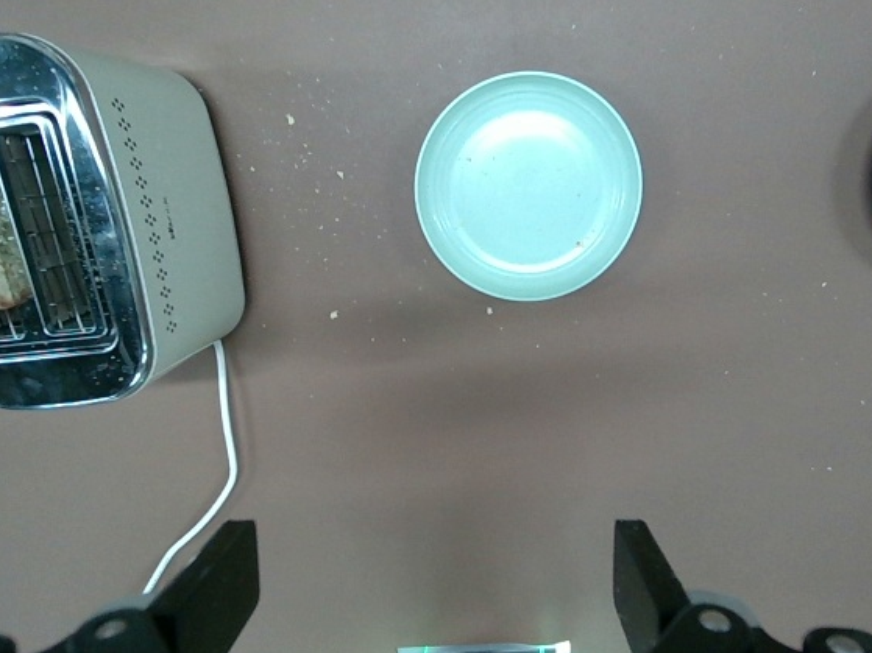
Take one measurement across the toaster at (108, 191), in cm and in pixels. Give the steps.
True size ≈ 23.9 cm
Edge pixels: (108, 58), (108, 399)
Size in pixels = 399 - 58 = 341 px
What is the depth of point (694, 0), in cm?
50.8
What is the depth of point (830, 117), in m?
0.526
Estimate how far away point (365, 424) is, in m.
0.616
